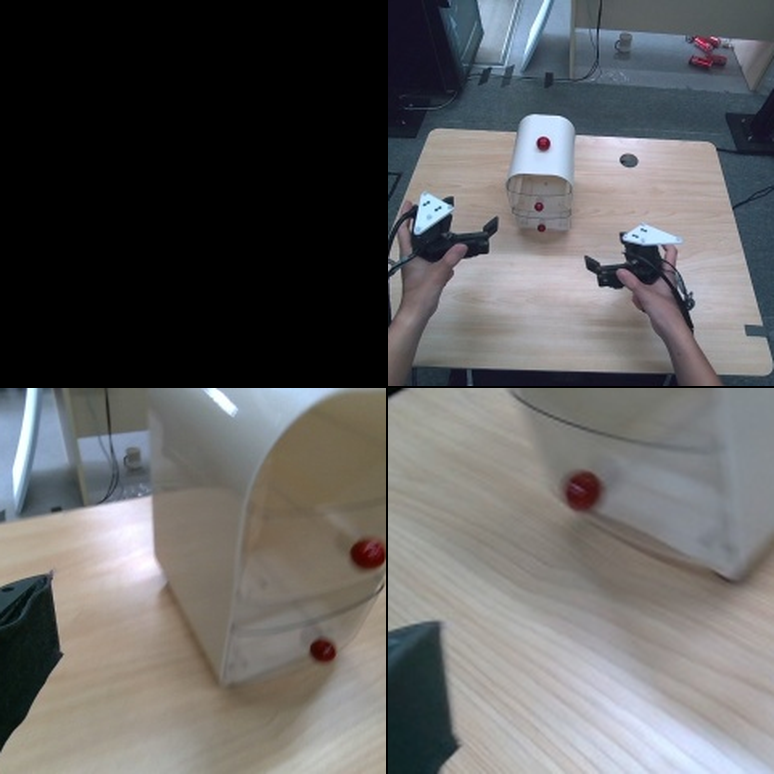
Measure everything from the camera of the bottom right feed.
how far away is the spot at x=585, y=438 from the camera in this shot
About 239 millimetres from the camera.

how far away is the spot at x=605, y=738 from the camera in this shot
About 208 millimetres from the camera.

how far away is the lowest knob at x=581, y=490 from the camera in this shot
About 241 millimetres from the camera.

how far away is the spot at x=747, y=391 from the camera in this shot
About 190 millimetres from the camera.

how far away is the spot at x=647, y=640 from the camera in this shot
About 235 millimetres from the camera.

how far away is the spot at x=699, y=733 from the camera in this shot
About 197 millimetres from the camera.

